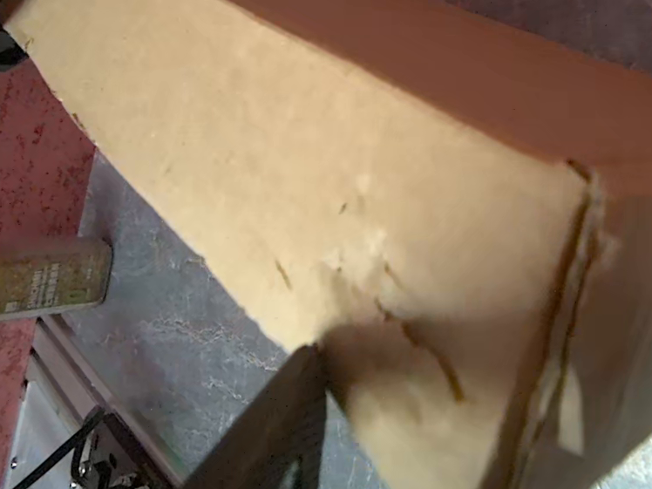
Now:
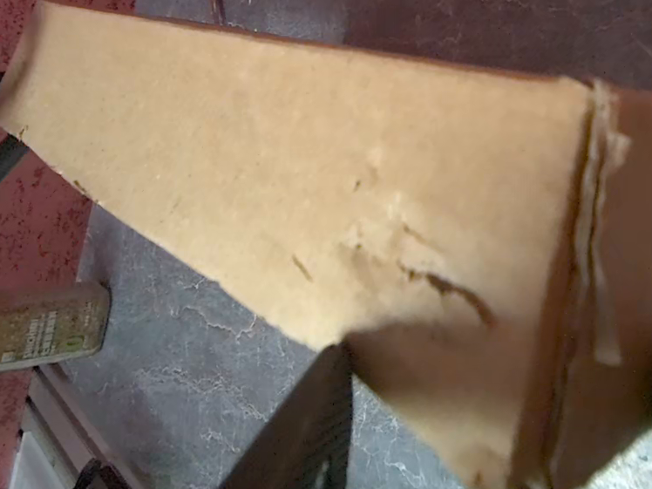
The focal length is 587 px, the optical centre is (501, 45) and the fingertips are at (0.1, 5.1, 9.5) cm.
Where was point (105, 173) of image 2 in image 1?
[103, 114]
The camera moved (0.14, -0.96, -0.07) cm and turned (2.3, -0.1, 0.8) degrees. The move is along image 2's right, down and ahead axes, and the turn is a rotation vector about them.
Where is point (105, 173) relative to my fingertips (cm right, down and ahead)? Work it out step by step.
Match in image 1: (103, 114)
Lens distortion: small, but non-square pixels can throw off triangulation
Estimated depth ≈ 17.1 cm
Right of the camera ≈ -11.6 cm
Down from the camera ≈ 3.5 cm
Offset = (right, down, depth) − fingertips = (-11.6, 3.5, 17.1) − (0.1, 5.1, 9.5) = (-11.7, -1.6, 7.6) cm
Between the fingers? no
